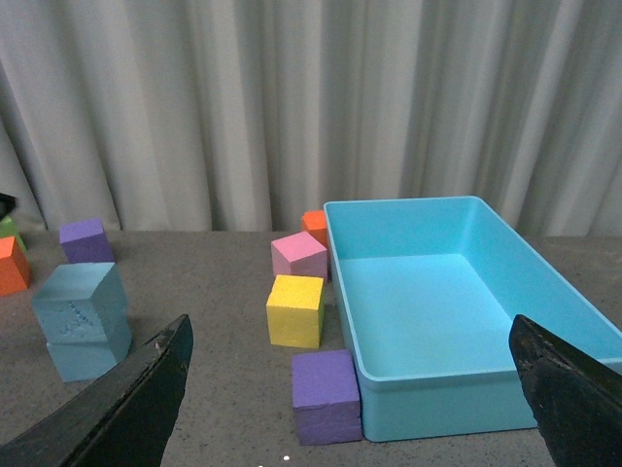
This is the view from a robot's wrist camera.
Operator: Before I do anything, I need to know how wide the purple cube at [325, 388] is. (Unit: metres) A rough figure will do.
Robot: 0.06 metres
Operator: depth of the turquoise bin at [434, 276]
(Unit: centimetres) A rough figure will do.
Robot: 59 centimetres
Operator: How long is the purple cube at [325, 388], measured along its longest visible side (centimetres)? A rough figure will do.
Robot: 8 centimetres
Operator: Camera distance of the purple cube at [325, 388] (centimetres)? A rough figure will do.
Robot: 34 centimetres
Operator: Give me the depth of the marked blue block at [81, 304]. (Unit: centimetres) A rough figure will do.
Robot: 37 centimetres
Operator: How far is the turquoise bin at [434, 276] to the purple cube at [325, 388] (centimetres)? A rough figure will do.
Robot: 31 centimetres
